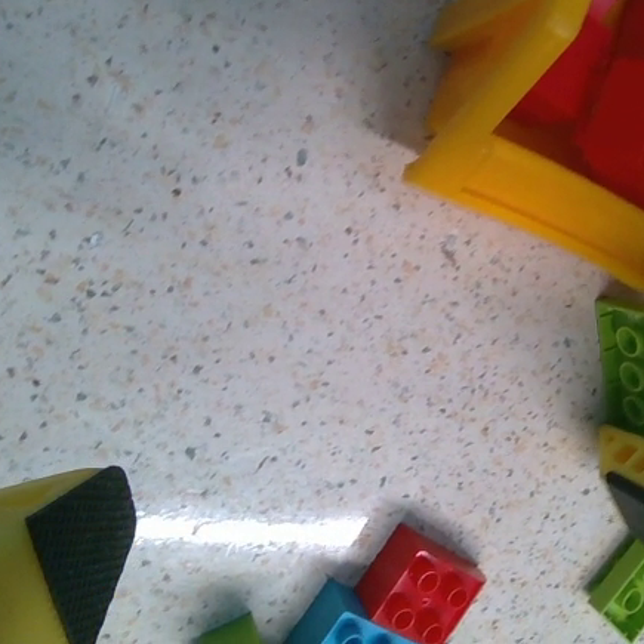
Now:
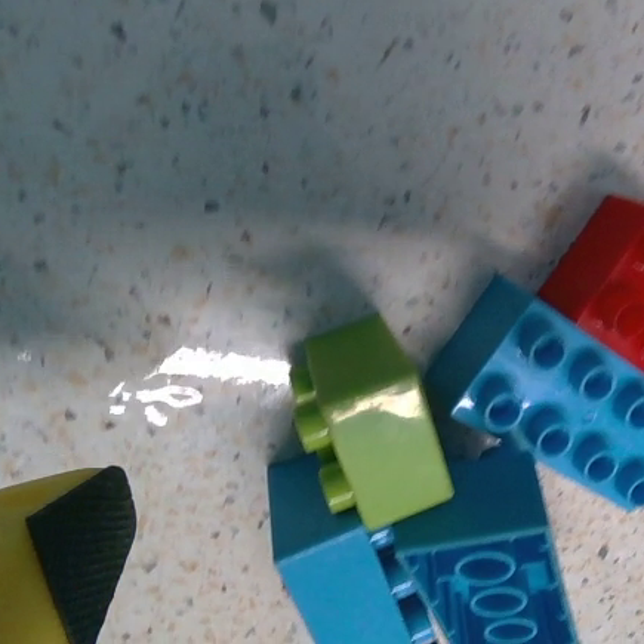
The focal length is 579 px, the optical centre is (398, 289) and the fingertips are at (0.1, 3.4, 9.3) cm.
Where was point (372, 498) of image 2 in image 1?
out of view
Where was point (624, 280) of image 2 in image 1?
[401, 593]
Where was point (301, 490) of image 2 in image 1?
out of view
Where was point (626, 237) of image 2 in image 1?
[403, 563]
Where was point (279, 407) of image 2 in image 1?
out of view
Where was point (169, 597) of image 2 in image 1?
out of view
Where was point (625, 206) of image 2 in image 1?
[407, 535]
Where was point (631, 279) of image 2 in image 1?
[405, 592]
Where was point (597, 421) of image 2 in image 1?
out of view
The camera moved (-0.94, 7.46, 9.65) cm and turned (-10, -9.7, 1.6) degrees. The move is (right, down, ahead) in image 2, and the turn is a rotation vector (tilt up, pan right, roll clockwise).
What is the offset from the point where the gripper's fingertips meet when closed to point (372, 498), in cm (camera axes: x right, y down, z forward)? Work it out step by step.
In image 1: out of view, so can't triangulate
Depth by eye ≈ 11.3 cm
Right of the camera = (x - centre x) × depth / focal length = (372 - 398) × 11.3 / 579 = -0.5 cm
Down from the camera = (y - centre y) × depth / focal length = (498 - 289) × 11.3 / 579 = 4.1 cm
Offset = (right, down, depth) - fingertips = (-0.5, 4.1, 11.3) - (0.1, 3.4, 9.3) = (-0.6, 0.7, 2.0) cm
Is that point where the fingertips would close? maybe
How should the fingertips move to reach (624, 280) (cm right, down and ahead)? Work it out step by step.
In image 1: (401, 593)
Lens distortion: small
With the camera's turn undone = (401, 593) rotated by (10, 9.7, -1.6) degrees = (503, 476)
Disparity in y = 476 - 280 = 196 px
Pixels from centre = 476 - 289 = 187 px
Depth = (focal length × move down - pixels from centre × move ahead) / disparity = (579 × 7.46 - 187 × 9.65) / 196 = (4319.34 - 1804.55) / 196 = 2514.79 / 196 = 12.8 cm
Right of the camera = (x - centre x) × depth / focal length = (624 - 398) × 12.8 / 579 = 5.0 cm
Down from the camera = (y - centre y) × depth / focal length = (280 - 289) × 12.8 / 579 = -0.2 cm
Offset = (right, down, depth) - fingertips = (5.0, -0.2, 12.8) - (0.1, 3.4, 9.3) = (4.9, -3.6, 3.5) cm
Is that point where the fingertips would close? no
